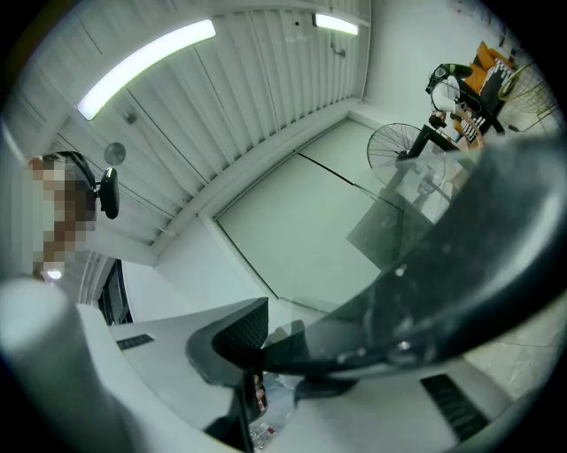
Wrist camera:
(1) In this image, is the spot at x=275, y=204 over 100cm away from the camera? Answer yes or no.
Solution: Yes.
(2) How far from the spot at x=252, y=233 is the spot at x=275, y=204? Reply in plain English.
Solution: Straight-line distance, the spot at x=275, y=204 to the spot at x=252, y=233: 40cm.
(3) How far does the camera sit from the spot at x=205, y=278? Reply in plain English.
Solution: As far as I can tell, the spot at x=205, y=278 is 127cm from the camera.
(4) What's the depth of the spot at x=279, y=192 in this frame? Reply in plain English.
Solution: From where the picture was taken, the spot at x=279, y=192 is about 150cm away.
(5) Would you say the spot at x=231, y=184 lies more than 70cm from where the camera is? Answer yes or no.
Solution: Yes.
